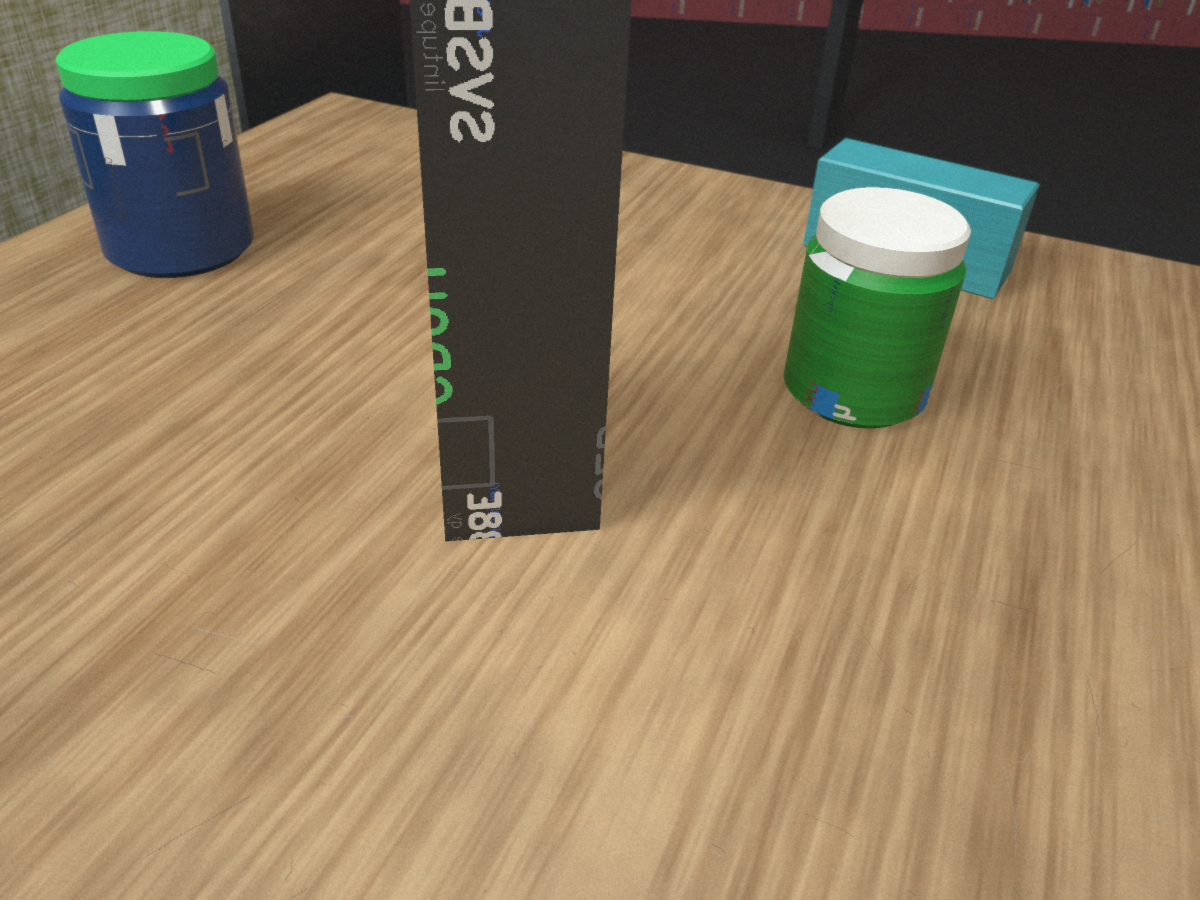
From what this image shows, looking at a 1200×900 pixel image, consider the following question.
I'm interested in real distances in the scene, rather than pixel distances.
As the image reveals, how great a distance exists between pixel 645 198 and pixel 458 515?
358mm

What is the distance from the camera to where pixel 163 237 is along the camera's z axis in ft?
1.751

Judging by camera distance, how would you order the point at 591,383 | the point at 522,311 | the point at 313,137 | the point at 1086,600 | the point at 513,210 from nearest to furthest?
the point at 513,210
the point at 522,311
the point at 591,383
the point at 1086,600
the point at 313,137

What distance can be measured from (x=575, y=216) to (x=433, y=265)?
48 millimetres

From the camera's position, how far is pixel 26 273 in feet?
1.807

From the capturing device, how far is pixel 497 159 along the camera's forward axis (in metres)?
0.302

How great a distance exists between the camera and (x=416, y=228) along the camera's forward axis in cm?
61.9

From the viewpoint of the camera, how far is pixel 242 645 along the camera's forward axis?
1.135 ft

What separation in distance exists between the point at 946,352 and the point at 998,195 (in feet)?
0.333

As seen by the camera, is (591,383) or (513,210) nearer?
(513,210)

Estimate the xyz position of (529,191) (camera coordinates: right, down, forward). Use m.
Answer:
(-0.022, -0.081, 0.310)

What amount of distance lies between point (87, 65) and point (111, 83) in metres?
0.018

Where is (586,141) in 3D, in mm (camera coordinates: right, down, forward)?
(-4, -94, 303)

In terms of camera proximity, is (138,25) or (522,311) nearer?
(522,311)

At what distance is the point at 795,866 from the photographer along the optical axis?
289 millimetres

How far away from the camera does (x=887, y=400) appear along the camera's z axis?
0.451 meters

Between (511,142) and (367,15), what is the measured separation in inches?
67.42

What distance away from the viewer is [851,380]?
17.62 inches

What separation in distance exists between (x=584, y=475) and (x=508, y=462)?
0.100 feet

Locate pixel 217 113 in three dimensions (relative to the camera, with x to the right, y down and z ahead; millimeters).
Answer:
(-201, -177, 523)

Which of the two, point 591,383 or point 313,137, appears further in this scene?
point 313,137

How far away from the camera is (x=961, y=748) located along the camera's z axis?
1.066 feet

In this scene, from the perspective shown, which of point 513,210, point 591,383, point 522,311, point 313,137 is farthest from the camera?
point 313,137
